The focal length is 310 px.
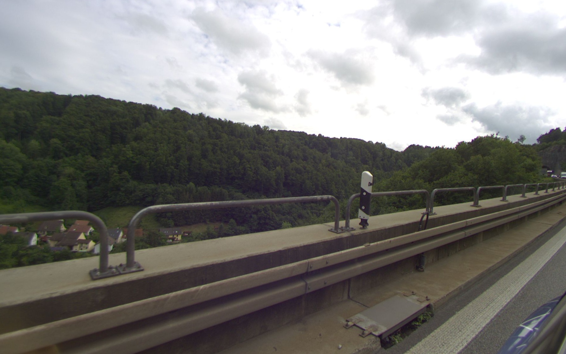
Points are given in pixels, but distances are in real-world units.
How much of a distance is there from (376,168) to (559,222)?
935 cm

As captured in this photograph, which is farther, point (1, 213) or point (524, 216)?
point (524, 216)

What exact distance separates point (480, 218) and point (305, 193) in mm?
4494

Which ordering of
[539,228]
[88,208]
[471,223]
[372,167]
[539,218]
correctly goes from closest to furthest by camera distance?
1. [88,208]
2. [372,167]
3. [471,223]
4. [539,228]
5. [539,218]

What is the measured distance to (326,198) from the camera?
3392mm

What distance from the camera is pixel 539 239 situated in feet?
23.7

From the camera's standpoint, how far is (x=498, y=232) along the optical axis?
710 centimetres

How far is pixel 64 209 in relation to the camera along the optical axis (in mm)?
1772

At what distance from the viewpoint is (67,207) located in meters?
1.79

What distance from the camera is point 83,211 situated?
5.99 ft

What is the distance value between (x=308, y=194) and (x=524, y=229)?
771 centimetres

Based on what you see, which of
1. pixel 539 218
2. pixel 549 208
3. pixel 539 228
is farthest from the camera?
pixel 549 208

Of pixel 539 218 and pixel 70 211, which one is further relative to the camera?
pixel 539 218

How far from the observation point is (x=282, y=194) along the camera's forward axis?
2805 millimetres

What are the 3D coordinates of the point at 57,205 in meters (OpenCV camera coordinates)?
(-1.26, 0.15, 1.71)

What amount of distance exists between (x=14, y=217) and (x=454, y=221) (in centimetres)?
572

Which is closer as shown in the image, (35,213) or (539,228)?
(35,213)

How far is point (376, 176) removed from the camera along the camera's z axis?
3.70m

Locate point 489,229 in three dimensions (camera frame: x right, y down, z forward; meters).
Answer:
(4.52, 1.10, 6.71)

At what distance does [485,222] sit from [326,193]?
454 centimetres

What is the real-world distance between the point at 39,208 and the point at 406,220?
86.0 metres

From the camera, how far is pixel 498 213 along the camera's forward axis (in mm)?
6458

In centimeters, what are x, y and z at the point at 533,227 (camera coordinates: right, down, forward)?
(683, 131, 837)
